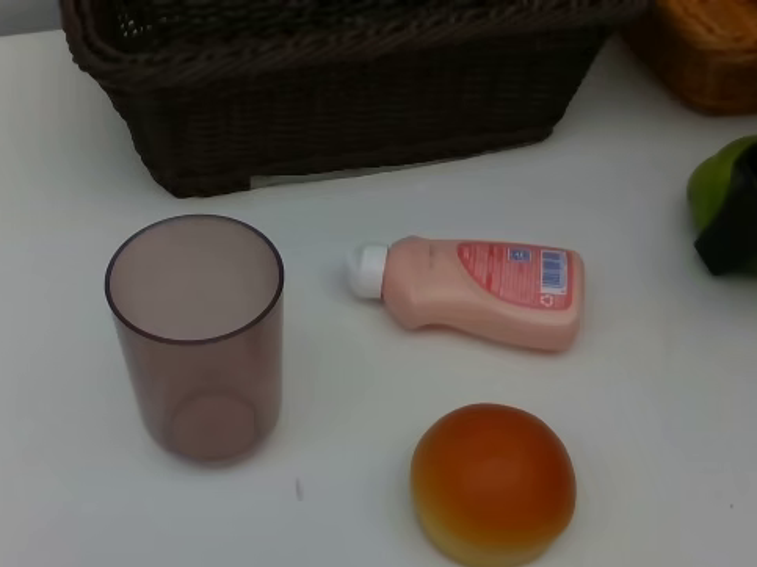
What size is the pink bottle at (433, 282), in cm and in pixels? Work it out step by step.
Real span ≈ 11.2 cm
Edge pixels: (347, 270), (582, 304)
Span in the image = sqrt((582 - 347)^2 + (304 - 270)^2) = 237 px
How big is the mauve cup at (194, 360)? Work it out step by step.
Real span ≈ 10.6 cm
Edge pixels: (194, 215), (194, 459)
Span in the image = 459 - 215 = 244 px
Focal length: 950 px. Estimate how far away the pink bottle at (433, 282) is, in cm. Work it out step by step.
Distance = focal length * real span / span in the image = 950 * 11.2 / 237 = 44.9 cm
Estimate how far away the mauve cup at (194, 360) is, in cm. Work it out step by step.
Distance = focal length * real span / span in the image = 950 * 10.6 / 244 = 41.3 cm
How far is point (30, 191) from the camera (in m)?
0.533
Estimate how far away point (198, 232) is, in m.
0.383
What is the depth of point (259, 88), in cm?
46.6
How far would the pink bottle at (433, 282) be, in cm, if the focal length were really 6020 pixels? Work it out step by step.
Distance = focal length * real span / span in the image = 6020 * 11.2 / 237 = 284.5 cm
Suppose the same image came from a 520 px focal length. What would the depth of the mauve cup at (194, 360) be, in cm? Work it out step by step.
Distance = focal length * real span / span in the image = 520 * 10.6 / 244 = 22.6 cm
